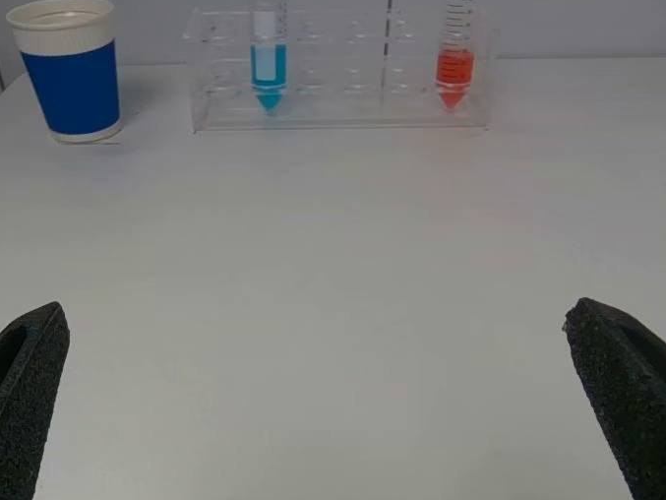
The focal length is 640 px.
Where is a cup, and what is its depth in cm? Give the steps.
Location: (65, 27)
Endpoints: (28, 73), (116, 67)
Size in the image = sqrt((116 - 28)^2 + (73 - 67)^2) = 88 px
Actual size ≈ 6.5 cm
Depth = focal length * actual size / size in the image = 640 * 6.5 / 88 = 47.3 cm
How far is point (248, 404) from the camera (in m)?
0.29
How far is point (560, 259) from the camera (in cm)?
37.4
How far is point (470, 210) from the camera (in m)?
0.42
